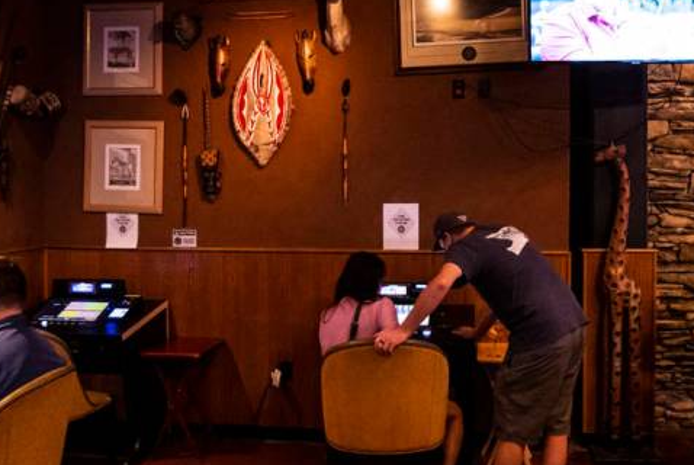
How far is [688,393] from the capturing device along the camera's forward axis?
16.7 feet

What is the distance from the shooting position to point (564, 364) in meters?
3.41

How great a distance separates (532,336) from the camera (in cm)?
340

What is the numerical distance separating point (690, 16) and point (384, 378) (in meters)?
2.59

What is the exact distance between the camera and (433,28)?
468cm

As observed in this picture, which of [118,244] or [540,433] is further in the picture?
[118,244]

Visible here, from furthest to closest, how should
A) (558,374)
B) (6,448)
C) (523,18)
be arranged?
1. (523,18)
2. (558,374)
3. (6,448)

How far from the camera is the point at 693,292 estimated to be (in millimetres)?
4589

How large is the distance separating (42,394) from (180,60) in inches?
119

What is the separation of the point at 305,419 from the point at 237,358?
621 millimetres

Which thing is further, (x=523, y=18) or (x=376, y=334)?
(x=523, y=18)

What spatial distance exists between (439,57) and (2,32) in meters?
2.86

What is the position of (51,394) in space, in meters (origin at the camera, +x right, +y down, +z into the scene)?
(-1.04, 0.57, 2.66)

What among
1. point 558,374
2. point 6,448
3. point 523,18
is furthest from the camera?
point 523,18

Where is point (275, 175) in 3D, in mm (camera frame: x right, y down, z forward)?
(-483, -398, 4978)

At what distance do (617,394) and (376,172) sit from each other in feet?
6.80

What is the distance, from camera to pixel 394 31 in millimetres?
4755

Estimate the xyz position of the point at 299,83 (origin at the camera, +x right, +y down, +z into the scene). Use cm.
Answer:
(-31, -101, 490)

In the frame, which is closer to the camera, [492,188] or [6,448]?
[6,448]

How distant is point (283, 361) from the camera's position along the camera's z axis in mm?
4957

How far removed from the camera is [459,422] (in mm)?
3714

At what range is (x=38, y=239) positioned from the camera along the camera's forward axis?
529 centimetres

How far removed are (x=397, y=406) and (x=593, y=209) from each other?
2218 millimetres
